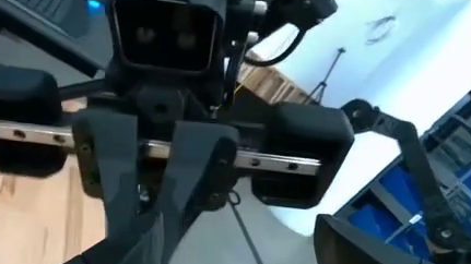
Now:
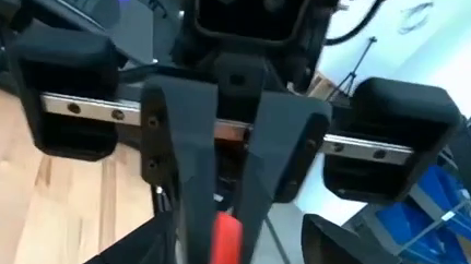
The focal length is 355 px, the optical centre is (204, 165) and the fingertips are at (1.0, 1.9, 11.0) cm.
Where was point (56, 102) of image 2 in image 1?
[2, 129]
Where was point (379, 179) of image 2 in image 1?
[297, 187]
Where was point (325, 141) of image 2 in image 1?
[242, 157]
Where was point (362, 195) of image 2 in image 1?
[282, 201]
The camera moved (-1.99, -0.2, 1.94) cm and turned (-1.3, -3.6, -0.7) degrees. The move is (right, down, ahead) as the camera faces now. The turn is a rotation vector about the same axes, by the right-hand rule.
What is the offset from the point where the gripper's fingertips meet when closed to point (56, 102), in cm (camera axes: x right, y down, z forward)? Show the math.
Match in image 1: (2, 129)
Lens distortion: small
Corrected for the turn = (2, 129) rotated by (1.3, 3.6, 0.7) degrees = (31, 120)
Shift in x = 31 − 56 = -25 px
Pixels from centre = 31 − 204 = -173 px
Depth = (focal length × move right − pixels from centre × move ahead) / shift = (355 × (-1.99) − (-173) × 1.94) / (-25) = (-706.45 − (-335.62)) / (-25) = -370.83 / (-25) = 14.8 cm
Right of the camera = (x − centre x) × depth / focal length = (56 − 204) × 14.8 / 355 = -6.2 cm
Down from the camera = (y − centre y) × depth / focal length = (102 − 165) × 14.8 / 355 = -2.6 cm
Offset = (right, down, depth) − fingertips = (-6.2, -2.6, 14.8) − (1.0, 1.9, 11.0) = (-7.2, -4.5, 3.8) cm
Between the fingers? no
